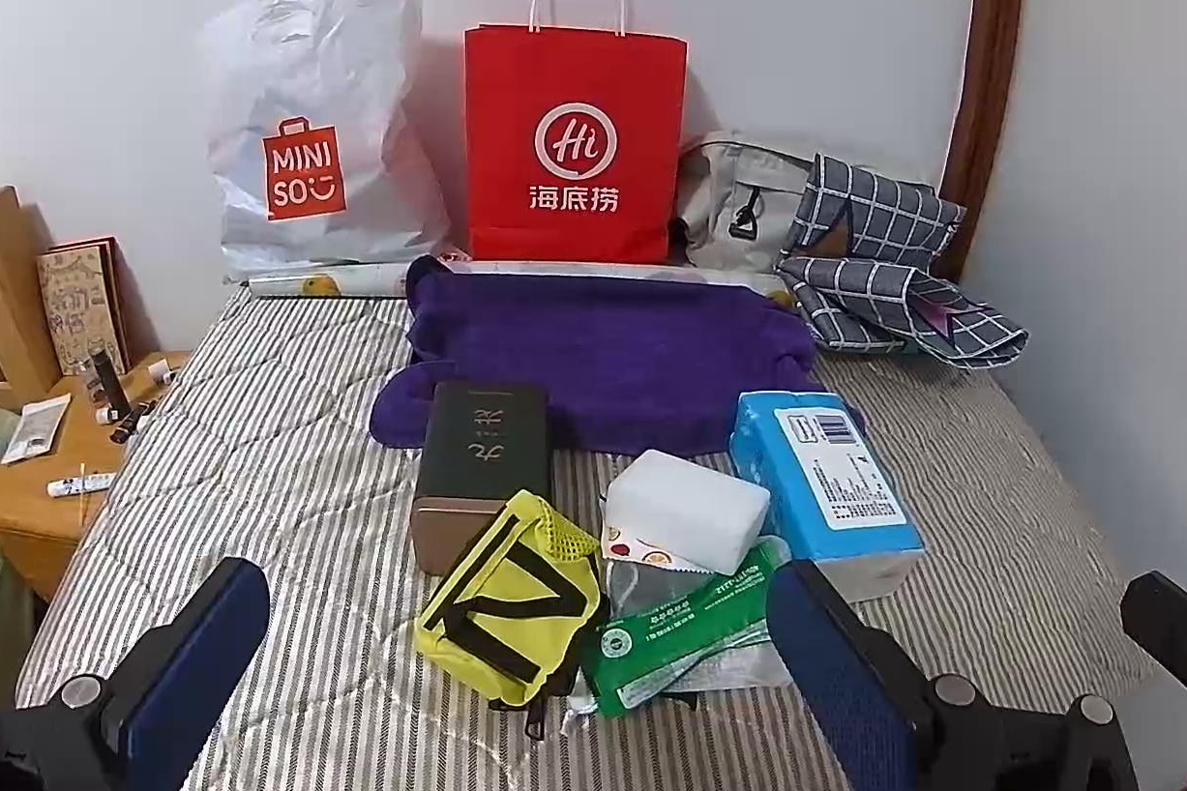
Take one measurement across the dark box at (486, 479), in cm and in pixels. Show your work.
Actual span ≈ 7.7 cm
Opposite edges: (417, 476), (549, 483)
Apparent span = √((549 − 417)² + (483 − 476)²) = 132 px
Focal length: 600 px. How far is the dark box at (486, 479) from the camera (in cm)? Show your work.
Distance from the camera = focal length × actual span / apparent span = 600 × 7.7 / 132 = 35.0 cm
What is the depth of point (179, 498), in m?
0.393
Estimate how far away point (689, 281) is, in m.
0.600
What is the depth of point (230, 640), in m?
0.087
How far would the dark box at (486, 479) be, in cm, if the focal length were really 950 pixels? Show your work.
Distance from the camera = focal length × actual span / apparent span = 950 × 7.7 / 132 = 55.4 cm
